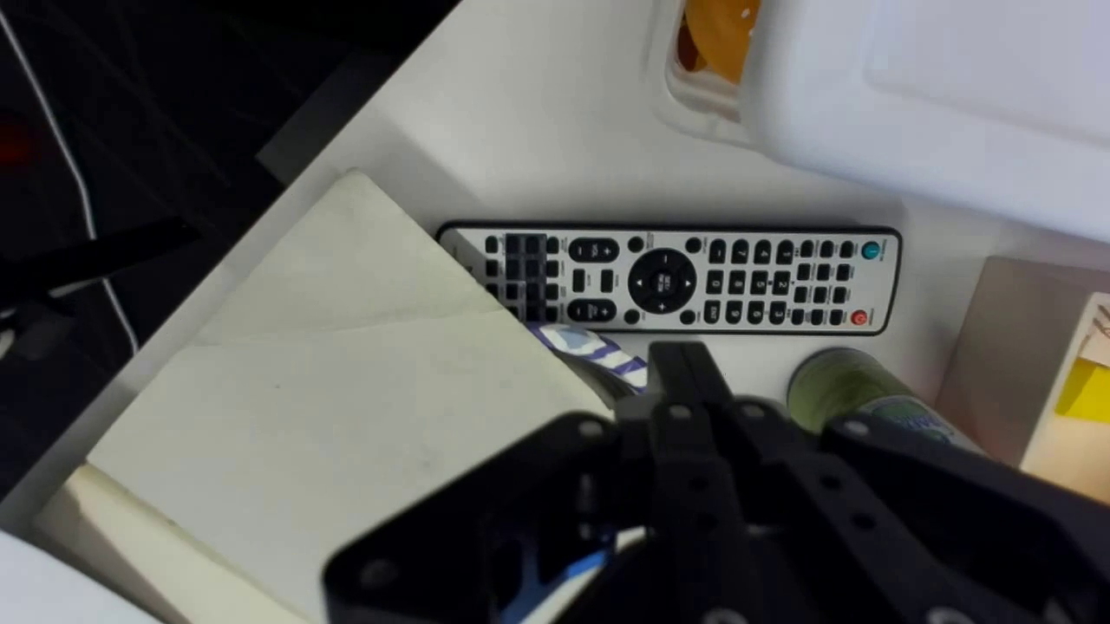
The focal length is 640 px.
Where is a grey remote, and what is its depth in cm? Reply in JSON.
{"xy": [699, 280], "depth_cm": 28.0}
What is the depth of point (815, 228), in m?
0.281
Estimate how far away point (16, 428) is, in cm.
109.2
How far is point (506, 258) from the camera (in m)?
0.269
